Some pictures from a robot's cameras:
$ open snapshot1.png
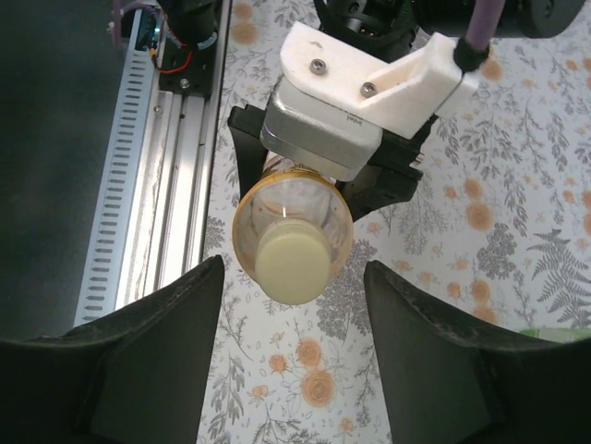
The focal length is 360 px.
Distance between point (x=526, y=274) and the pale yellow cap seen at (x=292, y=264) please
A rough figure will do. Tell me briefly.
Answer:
Around 493 millimeters.
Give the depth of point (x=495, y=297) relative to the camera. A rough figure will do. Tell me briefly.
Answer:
Around 492 millimeters.
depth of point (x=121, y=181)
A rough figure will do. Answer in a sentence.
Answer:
It's roughly 453 millimeters from the lens.
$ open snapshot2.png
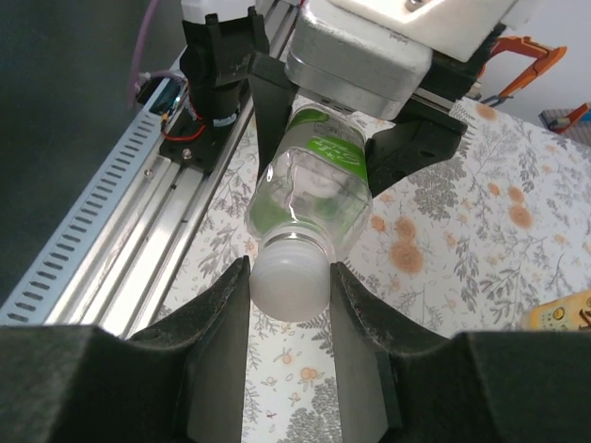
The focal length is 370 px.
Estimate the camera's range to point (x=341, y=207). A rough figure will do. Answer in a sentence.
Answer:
Its depth is about 185 millimeters.
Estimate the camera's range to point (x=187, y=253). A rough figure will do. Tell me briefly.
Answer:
Looks like 409 millimeters.
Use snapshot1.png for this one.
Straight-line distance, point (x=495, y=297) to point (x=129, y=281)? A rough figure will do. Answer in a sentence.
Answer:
My estimate is 473 millimeters.
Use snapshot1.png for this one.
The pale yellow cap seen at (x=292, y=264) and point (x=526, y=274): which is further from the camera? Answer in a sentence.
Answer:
I think point (x=526, y=274).
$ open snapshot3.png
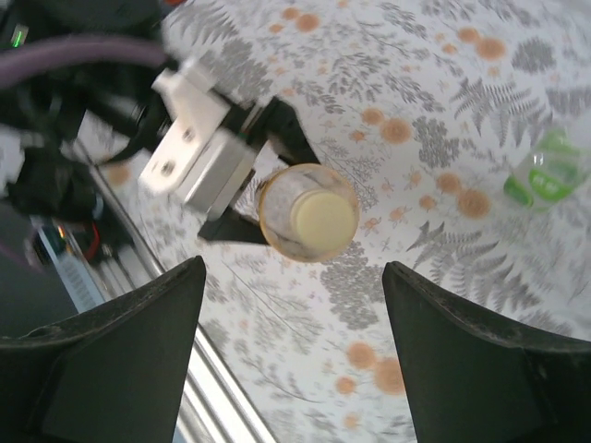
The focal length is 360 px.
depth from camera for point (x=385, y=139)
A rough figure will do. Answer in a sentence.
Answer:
It's about 518 millimeters away.
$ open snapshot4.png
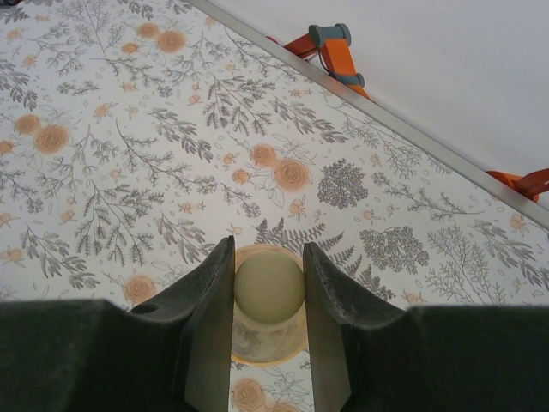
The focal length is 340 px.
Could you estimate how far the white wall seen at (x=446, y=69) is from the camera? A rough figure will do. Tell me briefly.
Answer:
360 millimeters.
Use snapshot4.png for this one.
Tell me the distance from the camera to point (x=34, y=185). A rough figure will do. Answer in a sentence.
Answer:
It's about 382 millimeters away.
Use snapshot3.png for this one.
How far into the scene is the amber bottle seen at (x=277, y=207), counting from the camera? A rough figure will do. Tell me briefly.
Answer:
205 millimeters from the camera.
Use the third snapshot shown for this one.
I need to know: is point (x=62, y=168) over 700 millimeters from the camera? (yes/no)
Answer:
No
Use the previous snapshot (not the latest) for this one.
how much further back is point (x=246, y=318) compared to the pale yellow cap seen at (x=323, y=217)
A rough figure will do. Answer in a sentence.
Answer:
It's 290 millimeters farther away.
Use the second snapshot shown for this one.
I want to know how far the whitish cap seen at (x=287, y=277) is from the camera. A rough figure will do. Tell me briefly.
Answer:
Looks like 138 millimeters.
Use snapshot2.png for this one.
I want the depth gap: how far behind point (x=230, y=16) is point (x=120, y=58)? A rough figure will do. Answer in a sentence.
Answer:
Point (x=120, y=58) is farther by 152 millimeters.
